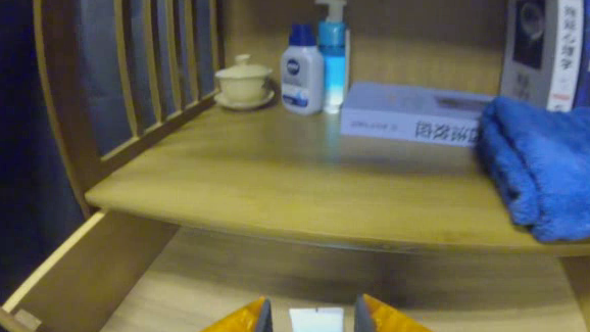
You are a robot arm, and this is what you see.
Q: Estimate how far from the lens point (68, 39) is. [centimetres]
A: Approx. 22.4 centimetres.
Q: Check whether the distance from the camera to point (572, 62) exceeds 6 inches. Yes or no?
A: Yes.
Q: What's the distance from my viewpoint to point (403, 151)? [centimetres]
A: Approx. 33.1 centimetres.
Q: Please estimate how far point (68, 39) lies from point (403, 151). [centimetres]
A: Approx. 34.8 centimetres.
